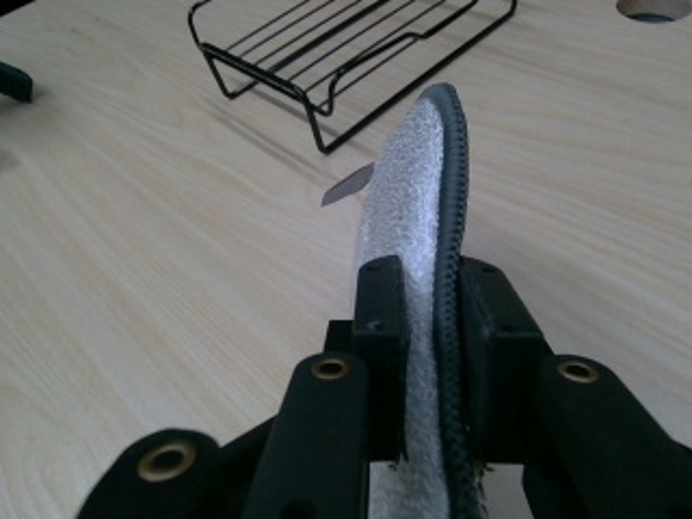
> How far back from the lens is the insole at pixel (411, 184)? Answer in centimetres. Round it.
approximately 12 cm
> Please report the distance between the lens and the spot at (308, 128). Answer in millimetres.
approximately 306 mm
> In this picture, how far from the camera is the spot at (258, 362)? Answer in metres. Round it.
approximately 0.21 m
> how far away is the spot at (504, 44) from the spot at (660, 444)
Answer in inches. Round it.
approximately 13 in
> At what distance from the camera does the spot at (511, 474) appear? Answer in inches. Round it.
approximately 6 in
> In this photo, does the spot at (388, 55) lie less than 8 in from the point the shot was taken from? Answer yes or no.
no
